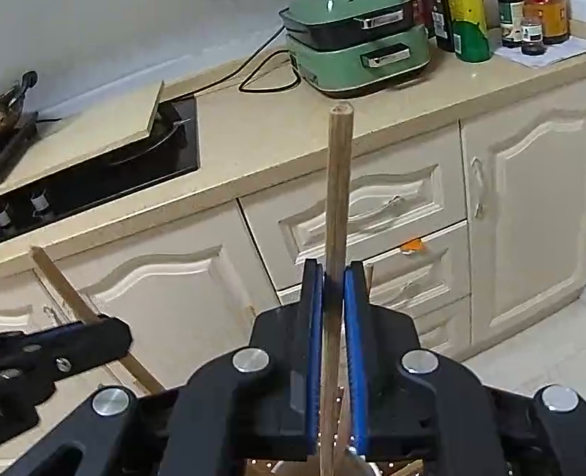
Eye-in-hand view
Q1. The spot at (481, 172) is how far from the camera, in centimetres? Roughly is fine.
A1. around 79 cm

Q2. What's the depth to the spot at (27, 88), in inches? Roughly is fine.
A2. around 32 in

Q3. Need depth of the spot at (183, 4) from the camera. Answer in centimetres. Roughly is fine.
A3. around 100 cm

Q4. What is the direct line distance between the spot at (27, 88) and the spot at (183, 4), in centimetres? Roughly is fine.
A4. around 45 cm

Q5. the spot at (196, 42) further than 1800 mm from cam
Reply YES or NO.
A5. NO

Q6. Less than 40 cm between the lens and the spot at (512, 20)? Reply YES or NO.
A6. NO

